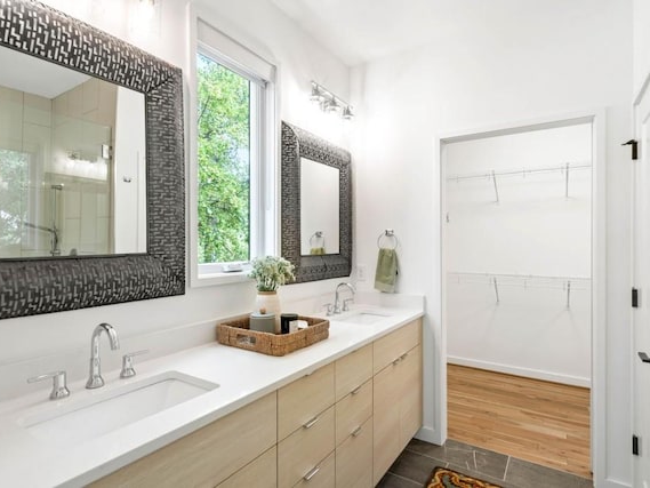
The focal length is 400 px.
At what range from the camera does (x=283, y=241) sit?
234 centimetres

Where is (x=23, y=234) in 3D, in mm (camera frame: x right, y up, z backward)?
(-943, 29, -1220)

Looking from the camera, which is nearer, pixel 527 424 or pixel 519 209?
pixel 527 424

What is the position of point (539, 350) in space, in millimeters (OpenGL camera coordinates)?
(1998, -990, -3800)

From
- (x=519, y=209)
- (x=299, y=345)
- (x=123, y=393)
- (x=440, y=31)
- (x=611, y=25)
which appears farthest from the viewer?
(x=519, y=209)

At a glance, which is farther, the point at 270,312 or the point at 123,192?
the point at 270,312

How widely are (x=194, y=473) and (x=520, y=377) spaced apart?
361cm

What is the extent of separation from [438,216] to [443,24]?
1.21 metres

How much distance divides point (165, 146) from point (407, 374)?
1873 mm

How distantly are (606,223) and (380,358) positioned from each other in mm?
1420

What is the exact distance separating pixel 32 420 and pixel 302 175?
1829 millimetres

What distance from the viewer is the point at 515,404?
3268 millimetres

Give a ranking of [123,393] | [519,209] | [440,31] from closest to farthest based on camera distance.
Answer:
[123,393] → [440,31] → [519,209]

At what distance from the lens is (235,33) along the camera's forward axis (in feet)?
6.56

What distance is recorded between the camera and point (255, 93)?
228cm

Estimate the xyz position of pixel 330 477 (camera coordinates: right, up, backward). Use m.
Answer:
(0.02, -0.98, -1.68)

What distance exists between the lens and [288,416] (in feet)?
4.68

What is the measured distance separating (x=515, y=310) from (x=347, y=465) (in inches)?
109

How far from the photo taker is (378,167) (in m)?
2.95

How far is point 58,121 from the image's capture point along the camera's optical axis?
1310 millimetres

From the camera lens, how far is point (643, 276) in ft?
5.98

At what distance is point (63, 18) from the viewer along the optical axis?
1302 mm

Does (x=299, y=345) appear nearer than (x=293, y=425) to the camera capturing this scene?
No
